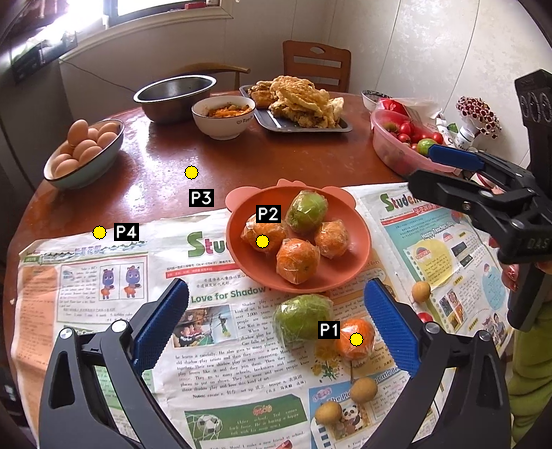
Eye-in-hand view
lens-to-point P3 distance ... 12.0 in.
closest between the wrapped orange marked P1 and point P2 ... The wrapped orange marked P1.
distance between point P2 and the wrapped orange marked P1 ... 4.9 in.
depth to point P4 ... 8.4 in.
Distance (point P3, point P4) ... 6.3 in.
